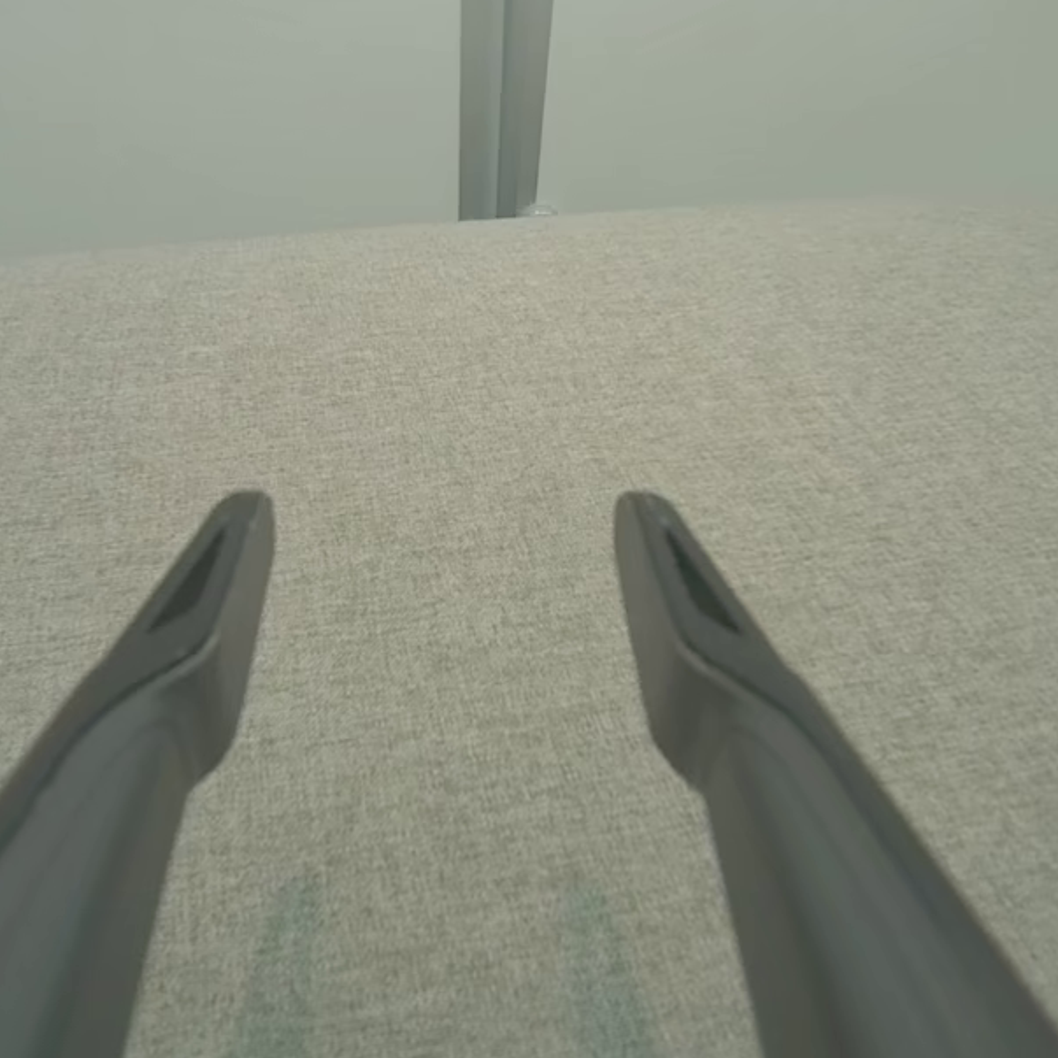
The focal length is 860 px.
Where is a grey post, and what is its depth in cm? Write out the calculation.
Pixel: (506, 46)
Opposite edges: (460, 44), (549, 45)
Apparent span = sqrt((549 - 460)^2 + (45 - 44)^2) = 89 px
True span ≈ 5.8 cm
Depth = focal length * true span / apparent span = 860 * 5.8 / 89 = 56.0 cm
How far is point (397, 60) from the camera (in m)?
0.55
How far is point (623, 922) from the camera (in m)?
0.14
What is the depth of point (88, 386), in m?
0.26
